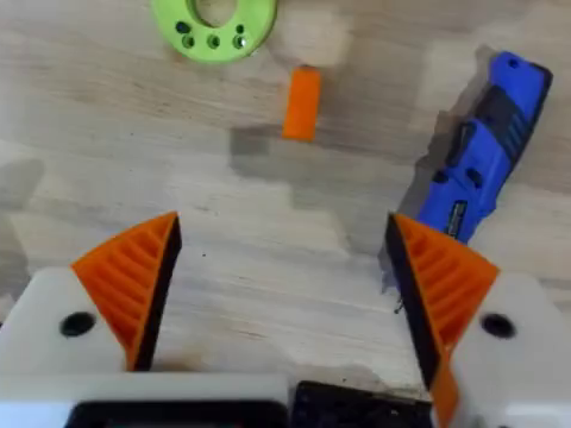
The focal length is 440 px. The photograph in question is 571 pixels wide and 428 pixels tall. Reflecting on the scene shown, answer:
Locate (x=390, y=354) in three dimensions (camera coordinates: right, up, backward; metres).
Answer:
(0.105, -0.141, -0.436)

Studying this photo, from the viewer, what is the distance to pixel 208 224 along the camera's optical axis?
393 mm

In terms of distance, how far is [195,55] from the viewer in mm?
320

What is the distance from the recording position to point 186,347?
44.5 cm

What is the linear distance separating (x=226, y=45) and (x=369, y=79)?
4.42 inches

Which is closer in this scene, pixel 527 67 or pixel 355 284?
pixel 527 67

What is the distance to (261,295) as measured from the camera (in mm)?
417

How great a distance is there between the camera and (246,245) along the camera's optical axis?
0.398 metres

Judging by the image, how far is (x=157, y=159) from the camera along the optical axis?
0.372m

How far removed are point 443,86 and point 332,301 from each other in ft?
0.701

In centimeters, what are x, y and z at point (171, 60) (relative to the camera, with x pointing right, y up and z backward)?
(-9.0, 12.2, -34.1)

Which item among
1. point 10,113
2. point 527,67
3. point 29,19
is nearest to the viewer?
point 527,67

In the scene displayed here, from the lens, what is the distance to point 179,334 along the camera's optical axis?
44.0 centimetres

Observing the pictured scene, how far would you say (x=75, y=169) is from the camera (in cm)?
38.0

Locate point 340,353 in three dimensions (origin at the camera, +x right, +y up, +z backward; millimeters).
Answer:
(55, -140, -439)

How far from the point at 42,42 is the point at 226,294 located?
265 millimetres

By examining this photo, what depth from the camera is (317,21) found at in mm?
326

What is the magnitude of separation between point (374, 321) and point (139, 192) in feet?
0.821

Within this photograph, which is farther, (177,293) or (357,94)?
(177,293)

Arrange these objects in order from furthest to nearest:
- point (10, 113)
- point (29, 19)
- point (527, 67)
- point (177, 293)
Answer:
point (177, 293), point (10, 113), point (29, 19), point (527, 67)

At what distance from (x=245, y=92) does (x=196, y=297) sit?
20.1cm

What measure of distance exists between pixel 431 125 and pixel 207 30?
188 millimetres

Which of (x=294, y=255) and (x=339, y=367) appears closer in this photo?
(x=294, y=255)
